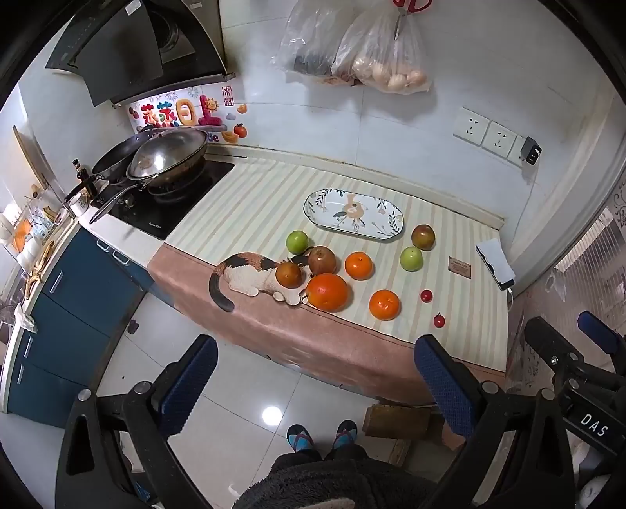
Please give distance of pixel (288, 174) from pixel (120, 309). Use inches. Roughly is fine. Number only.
53
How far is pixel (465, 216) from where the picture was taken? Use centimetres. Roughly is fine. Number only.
69
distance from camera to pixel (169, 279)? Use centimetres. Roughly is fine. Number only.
55
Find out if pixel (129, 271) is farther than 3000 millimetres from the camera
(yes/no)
No.
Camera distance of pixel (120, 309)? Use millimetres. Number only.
1139
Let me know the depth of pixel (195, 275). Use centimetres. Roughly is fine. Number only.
56
